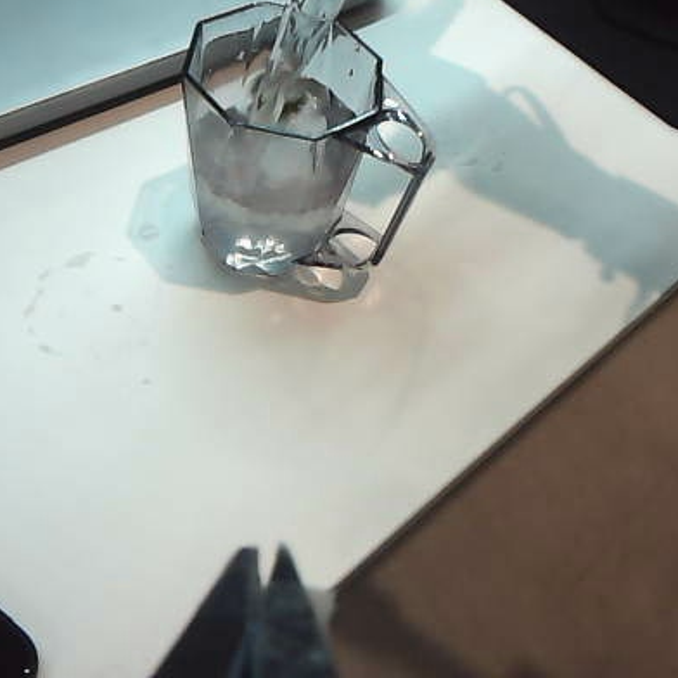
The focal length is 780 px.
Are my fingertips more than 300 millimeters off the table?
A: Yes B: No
B
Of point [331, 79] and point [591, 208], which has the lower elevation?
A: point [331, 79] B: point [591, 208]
B
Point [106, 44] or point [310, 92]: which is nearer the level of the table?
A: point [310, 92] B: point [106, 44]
B
